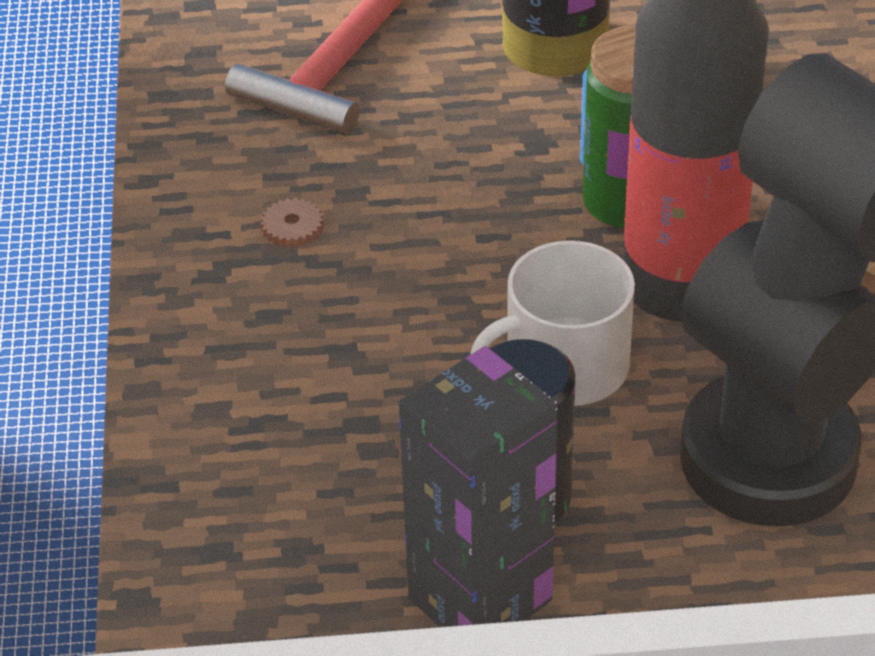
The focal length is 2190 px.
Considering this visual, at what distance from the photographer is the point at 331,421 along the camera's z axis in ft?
4.992

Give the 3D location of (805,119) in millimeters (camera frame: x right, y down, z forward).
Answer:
(218, -124, 1297)

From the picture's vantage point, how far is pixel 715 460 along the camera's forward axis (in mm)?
1442

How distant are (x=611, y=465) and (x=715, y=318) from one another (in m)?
0.162

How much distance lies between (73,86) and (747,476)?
1.734 m

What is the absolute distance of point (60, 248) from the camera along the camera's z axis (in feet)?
8.971

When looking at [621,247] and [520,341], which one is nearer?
[520,341]

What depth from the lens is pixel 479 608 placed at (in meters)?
1.345

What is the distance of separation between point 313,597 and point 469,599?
126 mm

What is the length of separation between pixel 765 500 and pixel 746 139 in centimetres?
24.8

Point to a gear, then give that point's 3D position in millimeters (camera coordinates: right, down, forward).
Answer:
(296, 231), at (-106, -73, 1649)

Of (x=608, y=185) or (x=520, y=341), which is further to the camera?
(x=608, y=185)

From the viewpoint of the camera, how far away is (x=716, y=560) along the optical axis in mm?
1427

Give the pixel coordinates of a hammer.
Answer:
(314, 74)

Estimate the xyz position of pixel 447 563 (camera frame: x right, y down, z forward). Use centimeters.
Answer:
(0.6, 14.4, 133.6)

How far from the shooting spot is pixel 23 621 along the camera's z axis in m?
2.321

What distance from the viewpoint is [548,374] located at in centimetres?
138.0

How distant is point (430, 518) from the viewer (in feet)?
4.342

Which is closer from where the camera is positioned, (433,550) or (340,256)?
(433,550)
